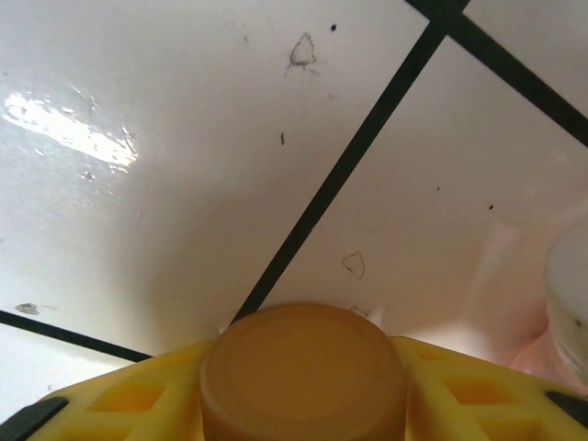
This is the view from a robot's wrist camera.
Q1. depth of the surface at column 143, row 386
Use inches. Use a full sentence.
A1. In camera coordinates, the surface at column 143, row 386 has a depth of 2.8 inches.

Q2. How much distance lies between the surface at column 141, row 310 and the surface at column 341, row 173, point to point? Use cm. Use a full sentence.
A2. The estimated distance from the surface at column 341, row 173 to the surface at column 141, row 310 is 5.7 centimeters.

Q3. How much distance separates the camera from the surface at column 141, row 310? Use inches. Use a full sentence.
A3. The surface at column 141, row 310 has a depth from the camera of 3.4 inches.

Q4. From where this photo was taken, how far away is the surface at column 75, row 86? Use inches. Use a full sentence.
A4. The depth of the surface at column 75, row 86 is 2.4 inches.

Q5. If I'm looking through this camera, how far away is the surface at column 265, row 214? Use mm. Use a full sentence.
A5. In this image, the depth of the surface at column 265, row 214 is roughly 77 millimeters.

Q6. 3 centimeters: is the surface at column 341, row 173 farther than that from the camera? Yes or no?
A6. yes

